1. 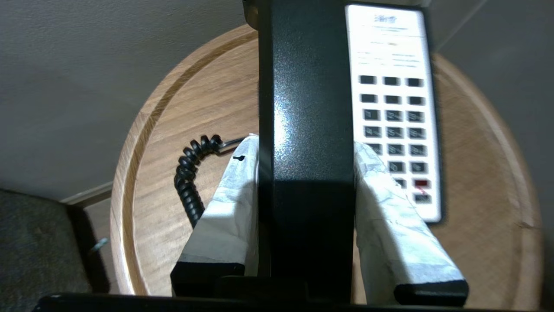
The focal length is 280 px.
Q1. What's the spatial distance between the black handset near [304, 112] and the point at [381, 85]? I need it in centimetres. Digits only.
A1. 18.3

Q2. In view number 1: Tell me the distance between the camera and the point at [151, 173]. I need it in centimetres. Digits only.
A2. 25.7

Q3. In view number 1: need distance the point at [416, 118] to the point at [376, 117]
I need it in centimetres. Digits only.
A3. 3.6

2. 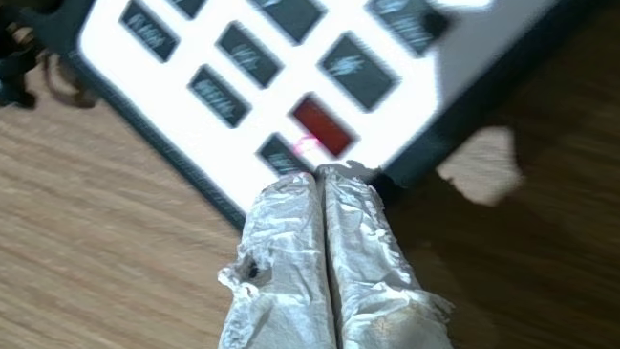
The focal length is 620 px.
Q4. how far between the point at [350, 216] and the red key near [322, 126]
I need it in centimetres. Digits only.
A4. 2.8

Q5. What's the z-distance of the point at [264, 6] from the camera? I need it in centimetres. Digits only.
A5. 12.6

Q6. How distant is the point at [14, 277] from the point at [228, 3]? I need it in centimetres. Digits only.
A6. 13.6

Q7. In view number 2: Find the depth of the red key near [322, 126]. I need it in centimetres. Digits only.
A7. 13.1

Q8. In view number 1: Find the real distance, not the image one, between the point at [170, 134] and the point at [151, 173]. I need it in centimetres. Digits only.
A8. 4.2

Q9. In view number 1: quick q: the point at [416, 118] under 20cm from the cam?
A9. no

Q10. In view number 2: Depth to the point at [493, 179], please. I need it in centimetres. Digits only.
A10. 15.5

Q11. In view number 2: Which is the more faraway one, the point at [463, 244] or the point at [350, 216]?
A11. point at [463, 244]

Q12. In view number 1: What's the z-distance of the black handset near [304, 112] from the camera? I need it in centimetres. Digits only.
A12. 9.3

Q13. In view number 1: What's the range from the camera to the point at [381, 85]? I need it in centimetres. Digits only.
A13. 24.7

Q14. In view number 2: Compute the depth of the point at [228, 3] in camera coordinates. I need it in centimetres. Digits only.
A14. 12.8

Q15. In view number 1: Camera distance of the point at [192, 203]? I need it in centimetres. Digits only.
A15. 24.6

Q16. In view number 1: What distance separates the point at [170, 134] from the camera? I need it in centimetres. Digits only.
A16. 26.9

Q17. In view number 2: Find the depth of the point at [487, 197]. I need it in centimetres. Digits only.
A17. 15.5

